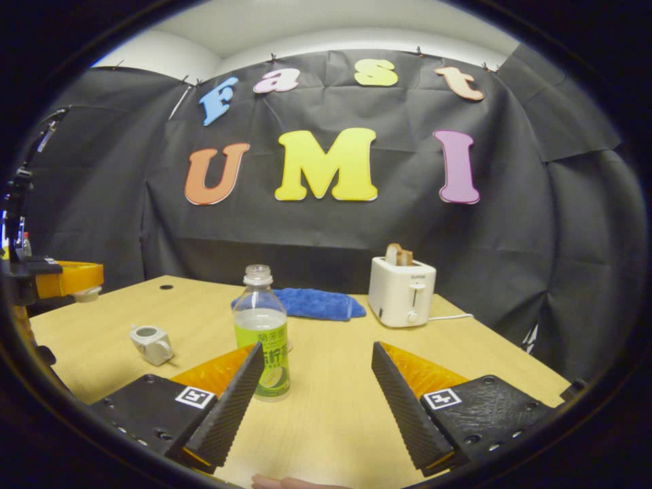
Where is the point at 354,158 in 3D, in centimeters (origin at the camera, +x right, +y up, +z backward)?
(9.9, 33.3, -69.3)

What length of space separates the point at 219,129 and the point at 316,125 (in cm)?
50.6

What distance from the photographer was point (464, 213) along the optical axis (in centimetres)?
60.4

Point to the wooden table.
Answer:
[327, 421]

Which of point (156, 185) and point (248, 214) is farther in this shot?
point (156, 185)

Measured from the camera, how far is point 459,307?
0.635 meters

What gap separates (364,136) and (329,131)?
13.3cm

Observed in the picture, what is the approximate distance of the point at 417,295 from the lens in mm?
445

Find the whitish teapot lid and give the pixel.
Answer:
[87, 295]

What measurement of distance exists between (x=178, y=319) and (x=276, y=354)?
388 mm

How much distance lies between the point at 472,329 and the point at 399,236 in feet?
1.273

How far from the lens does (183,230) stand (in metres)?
0.845

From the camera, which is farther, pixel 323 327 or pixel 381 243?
pixel 381 243

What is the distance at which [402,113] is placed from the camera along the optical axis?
66.3 centimetres

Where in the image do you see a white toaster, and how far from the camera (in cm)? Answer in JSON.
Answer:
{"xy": [402, 292], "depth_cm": 45.1}

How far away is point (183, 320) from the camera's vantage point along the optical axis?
42.7cm

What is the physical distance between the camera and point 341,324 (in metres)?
0.495

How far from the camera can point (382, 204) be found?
0.674 m

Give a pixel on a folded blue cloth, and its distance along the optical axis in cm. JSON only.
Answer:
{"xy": [320, 303], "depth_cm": 57.2}

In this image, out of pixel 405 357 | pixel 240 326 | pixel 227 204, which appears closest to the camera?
pixel 405 357

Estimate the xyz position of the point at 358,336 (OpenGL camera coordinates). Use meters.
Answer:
(0.072, -0.224, -0.430)

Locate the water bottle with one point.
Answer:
(263, 333)

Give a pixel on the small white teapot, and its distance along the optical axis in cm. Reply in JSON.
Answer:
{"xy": [151, 342], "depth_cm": 22.6}
